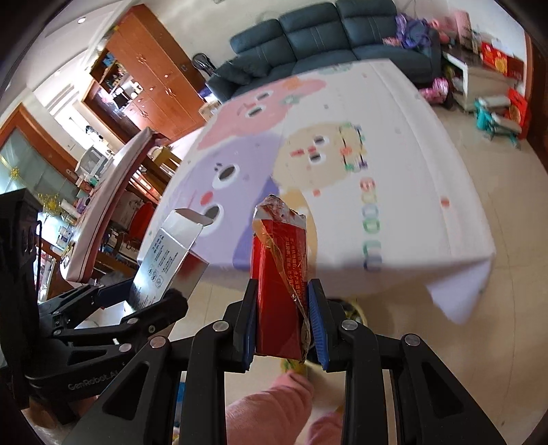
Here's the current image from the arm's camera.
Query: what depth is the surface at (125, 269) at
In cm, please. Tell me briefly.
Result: I'd estimate 113.0 centimeters.
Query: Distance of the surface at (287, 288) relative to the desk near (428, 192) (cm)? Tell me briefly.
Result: 22.1 centimeters or so.
